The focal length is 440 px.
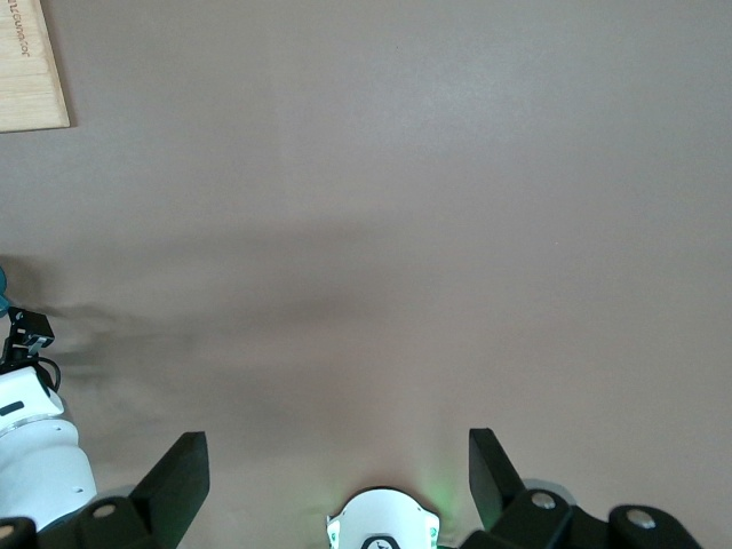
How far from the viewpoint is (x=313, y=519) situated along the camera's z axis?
0.756 m

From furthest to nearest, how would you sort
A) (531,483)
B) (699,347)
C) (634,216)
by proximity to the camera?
(531,483)
(699,347)
(634,216)

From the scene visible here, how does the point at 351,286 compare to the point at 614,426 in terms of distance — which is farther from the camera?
the point at 614,426

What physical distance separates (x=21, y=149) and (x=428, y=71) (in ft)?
1.843

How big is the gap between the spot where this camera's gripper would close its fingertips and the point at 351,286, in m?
0.481

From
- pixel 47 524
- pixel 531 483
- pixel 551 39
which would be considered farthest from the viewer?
pixel 531 483

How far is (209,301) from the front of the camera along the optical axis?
2.147ft

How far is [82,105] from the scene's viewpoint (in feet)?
1.919

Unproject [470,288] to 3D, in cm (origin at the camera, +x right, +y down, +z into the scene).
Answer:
(14.7, 1.8, 63.9)

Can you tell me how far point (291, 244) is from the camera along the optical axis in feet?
2.062

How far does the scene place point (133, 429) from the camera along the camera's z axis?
718mm

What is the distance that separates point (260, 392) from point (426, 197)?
0.392m

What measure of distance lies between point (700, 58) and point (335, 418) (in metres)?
0.700

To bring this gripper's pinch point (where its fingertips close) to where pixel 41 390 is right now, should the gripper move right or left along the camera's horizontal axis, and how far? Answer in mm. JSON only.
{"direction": "left", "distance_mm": 329}

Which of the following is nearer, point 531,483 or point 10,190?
point 10,190

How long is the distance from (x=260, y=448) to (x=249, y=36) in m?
0.611

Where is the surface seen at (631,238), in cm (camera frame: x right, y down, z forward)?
(36.7, -5.3, 61.3)

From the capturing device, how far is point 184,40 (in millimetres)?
561

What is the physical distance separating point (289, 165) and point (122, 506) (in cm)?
53.7

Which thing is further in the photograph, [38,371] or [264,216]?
[264,216]

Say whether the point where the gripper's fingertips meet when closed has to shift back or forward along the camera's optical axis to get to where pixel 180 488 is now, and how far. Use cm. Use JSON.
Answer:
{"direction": "back", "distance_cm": 3.7}

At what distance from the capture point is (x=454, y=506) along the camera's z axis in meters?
0.740

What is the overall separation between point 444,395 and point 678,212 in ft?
1.377

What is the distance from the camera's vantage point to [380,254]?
629 millimetres

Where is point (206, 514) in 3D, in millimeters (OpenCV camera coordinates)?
(-281, 412, 760)

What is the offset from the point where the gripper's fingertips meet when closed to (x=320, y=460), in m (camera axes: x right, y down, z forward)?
(-0.068, 0.242, 0.560)

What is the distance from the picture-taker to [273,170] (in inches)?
23.71
